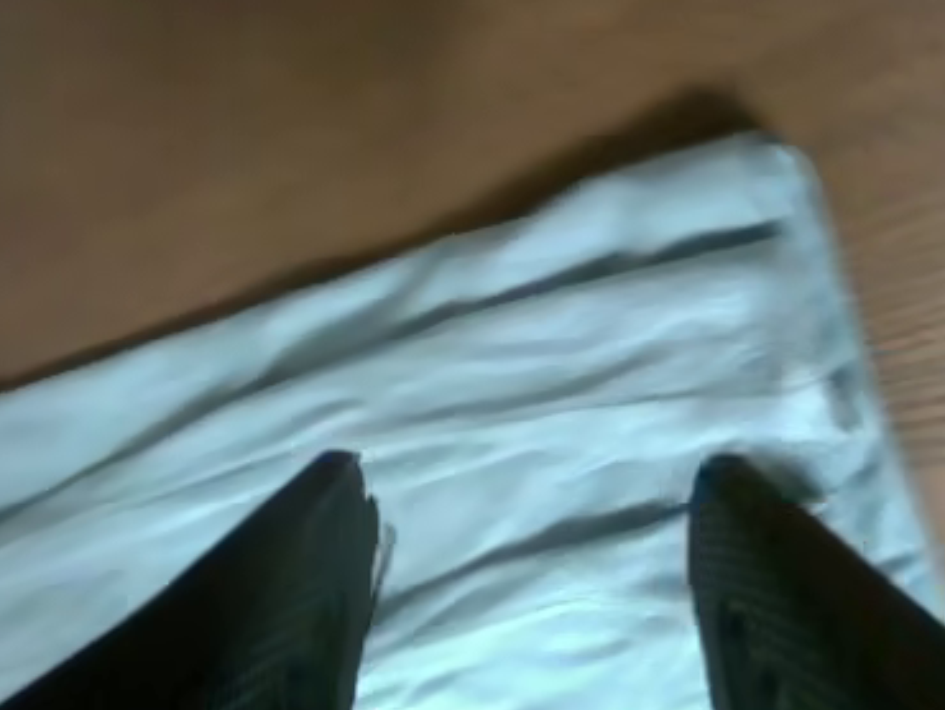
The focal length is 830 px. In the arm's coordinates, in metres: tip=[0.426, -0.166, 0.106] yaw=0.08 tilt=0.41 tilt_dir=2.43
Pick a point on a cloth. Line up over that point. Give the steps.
Cloth: at (614, 338)
Going straight down, the gripper lands at: (665, 391)
Gap right in the image ≈ -0.013 m
Gap up in the image ≈ 0.012 m
Image right, in the arm's axes = (cos(yaw), sin(yaw)) = (cos(0.08), sin(0.08)) = (0.997, 0.080)
Image up, in the arm's axes = (-sin(yaw), cos(yaw)) = (-0.080, 0.997)
Move = gap right · image right + gap up · image up = -0.013 · (0.997, 0.080) + 0.012 · (-0.080, 0.997) = (-0.014, 0.011) m
Goal = tip + move = (0.426, -0.166) + (-0.014, 0.011) = (0.412, -0.155) m
Length of the move = √((-0.014)² + 0.011²) = 0.018 m
Lined up to begin with (within 0.02 m)? 0.018 < 0.02, so yes
